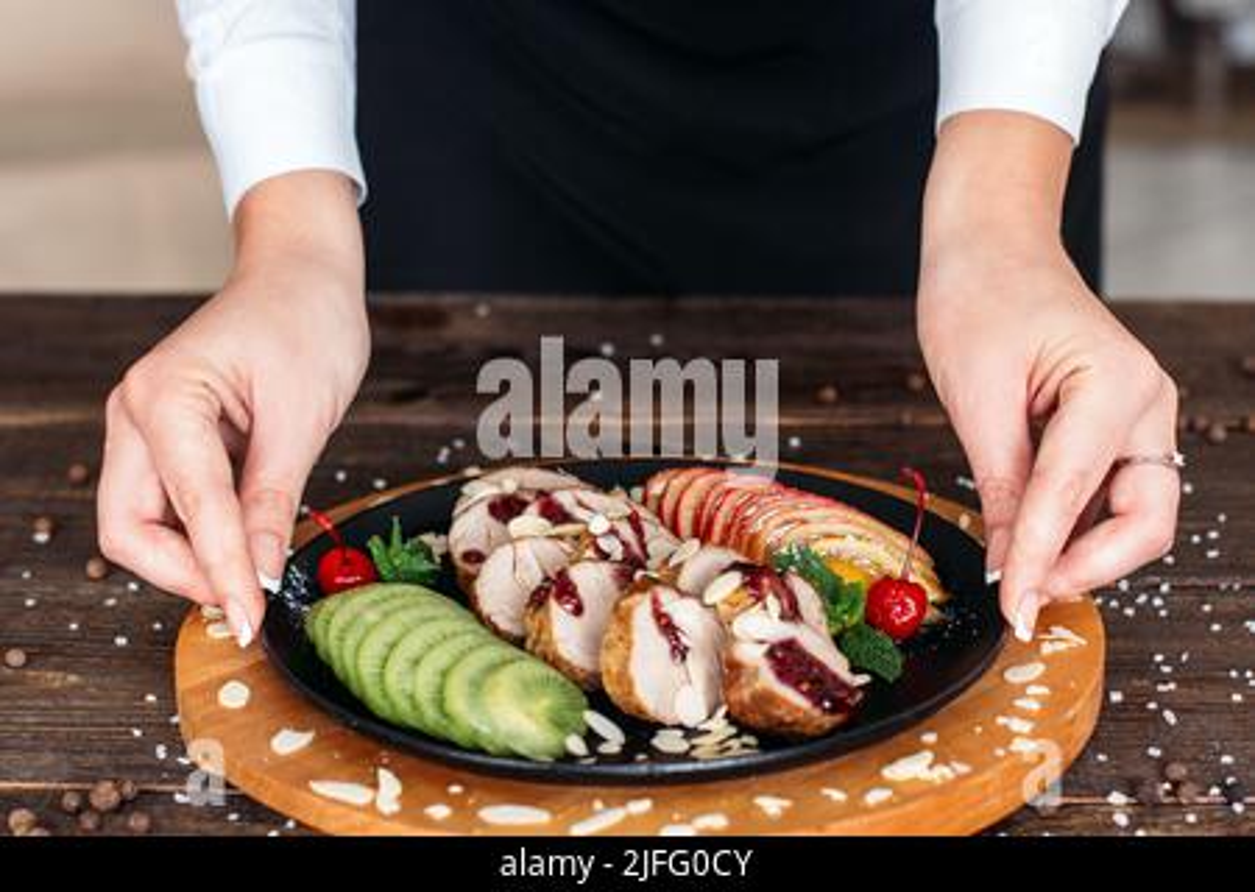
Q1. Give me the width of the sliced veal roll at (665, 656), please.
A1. 0.047 m, roughly.

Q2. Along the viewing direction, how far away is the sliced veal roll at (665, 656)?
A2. The depth is 1.108 m.

